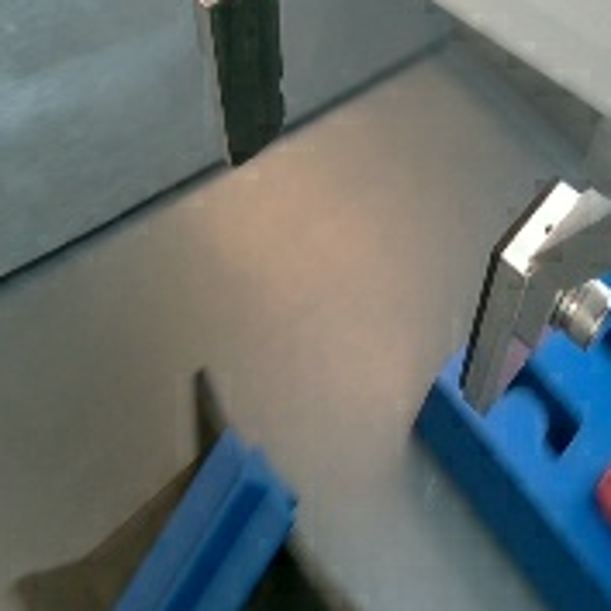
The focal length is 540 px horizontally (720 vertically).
Checking: how far is pixel (412, 264) from my camera right now, in millimeters?
Answer: 420 millimeters
So how far away from us is pixel (581, 440) in this picture, in millimeters?
Answer: 305 millimeters
How far is pixel (98, 226) from where the picture was taken, in millimeters?
Answer: 384 millimeters
Give the depth of pixel (543, 388) relative to the camera. Measure in millimeters.
Answer: 327 millimeters
